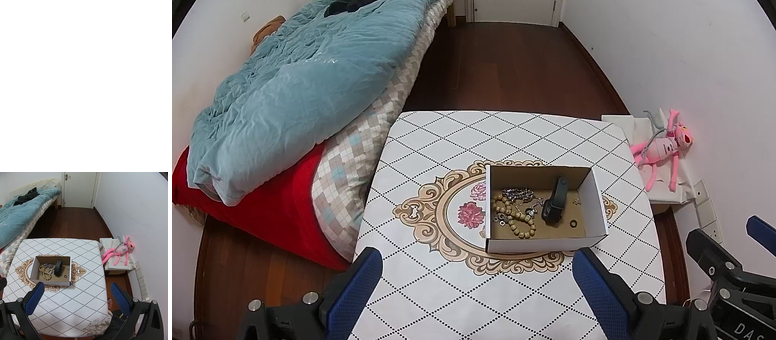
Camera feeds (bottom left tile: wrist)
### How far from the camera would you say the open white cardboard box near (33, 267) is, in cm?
I'd estimate 30.4 centimeters.

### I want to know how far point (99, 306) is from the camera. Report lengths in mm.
It's 304 millimeters away.

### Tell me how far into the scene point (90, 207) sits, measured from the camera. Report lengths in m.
The camera is 2.036 meters from point (90, 207).

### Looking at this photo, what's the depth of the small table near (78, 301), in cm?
About 30.7 centimeters from the camera.

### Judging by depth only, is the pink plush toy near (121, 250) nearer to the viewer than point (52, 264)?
no

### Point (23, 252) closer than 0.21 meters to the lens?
no

